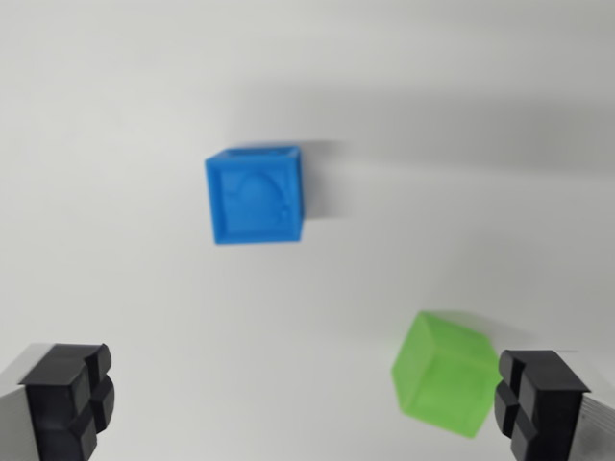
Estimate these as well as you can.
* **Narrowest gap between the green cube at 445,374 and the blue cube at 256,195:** 0.11 m
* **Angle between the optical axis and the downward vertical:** 15°
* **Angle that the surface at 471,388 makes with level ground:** 1°
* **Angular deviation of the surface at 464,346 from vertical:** 3°
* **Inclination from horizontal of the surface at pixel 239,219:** 4°
